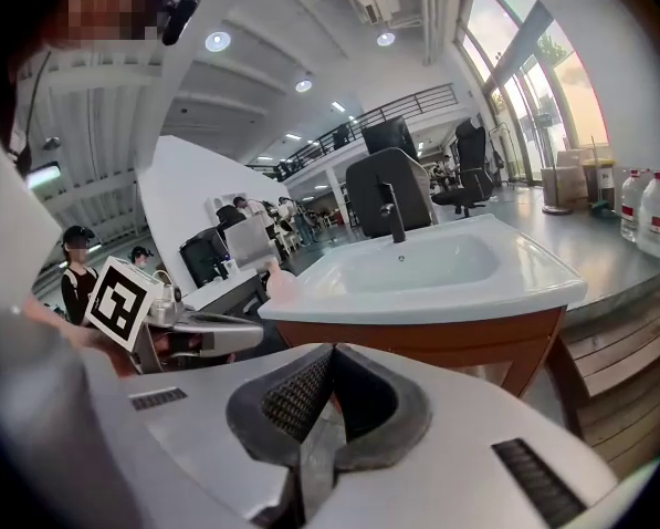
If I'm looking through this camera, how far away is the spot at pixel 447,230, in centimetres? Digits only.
42.4

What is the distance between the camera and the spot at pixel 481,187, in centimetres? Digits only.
106.5

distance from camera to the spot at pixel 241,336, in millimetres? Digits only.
165

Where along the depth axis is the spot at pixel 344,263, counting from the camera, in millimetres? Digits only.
554

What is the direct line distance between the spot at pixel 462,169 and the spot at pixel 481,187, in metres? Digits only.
0.445

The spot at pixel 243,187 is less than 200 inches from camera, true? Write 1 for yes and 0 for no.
1

